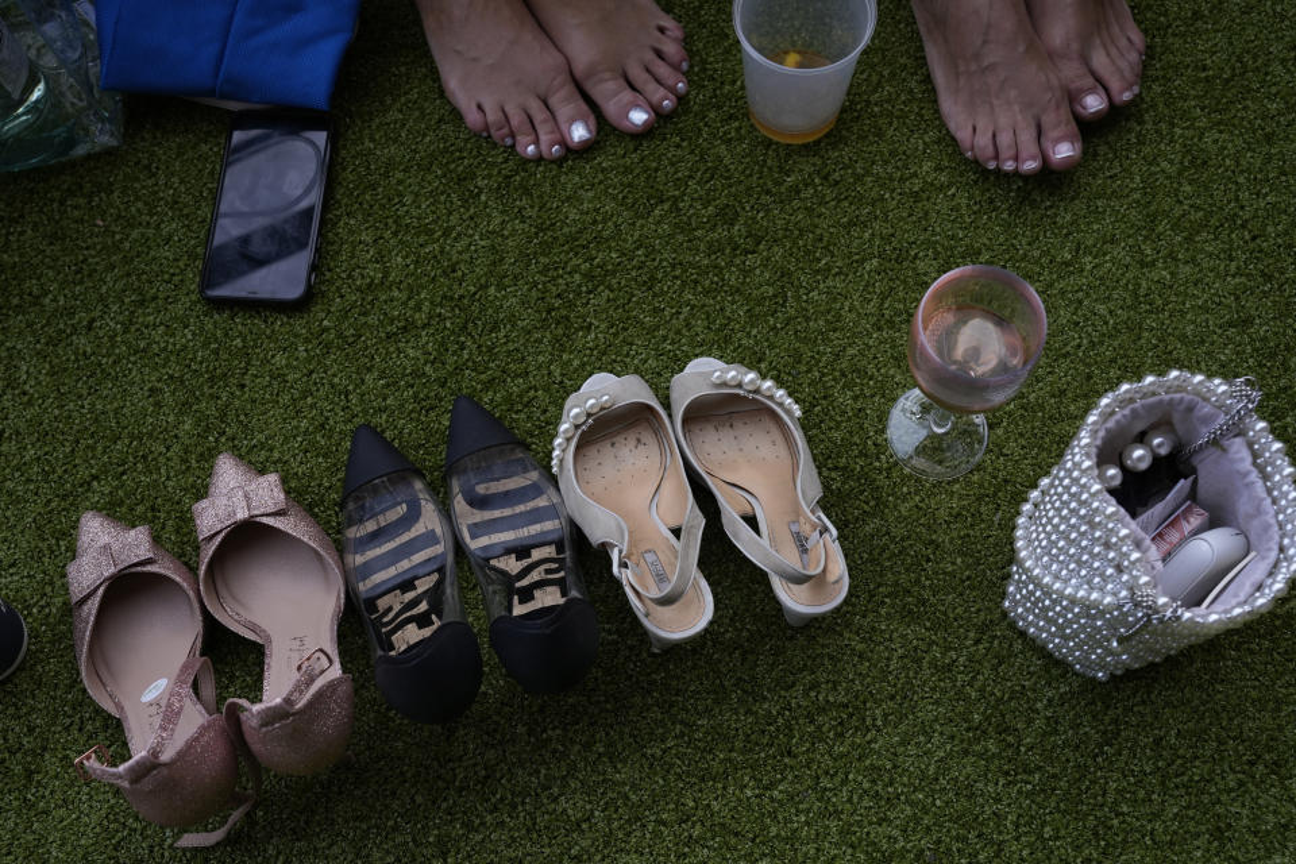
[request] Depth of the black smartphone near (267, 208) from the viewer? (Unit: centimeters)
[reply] 111.8
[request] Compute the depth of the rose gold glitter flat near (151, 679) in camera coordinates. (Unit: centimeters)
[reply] 99.7
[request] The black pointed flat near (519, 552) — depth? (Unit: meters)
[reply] 0.996
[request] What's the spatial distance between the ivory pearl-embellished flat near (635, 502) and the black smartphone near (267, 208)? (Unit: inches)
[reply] 16.0
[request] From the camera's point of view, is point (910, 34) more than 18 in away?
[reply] Yes.
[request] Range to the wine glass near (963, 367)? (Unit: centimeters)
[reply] 92.2
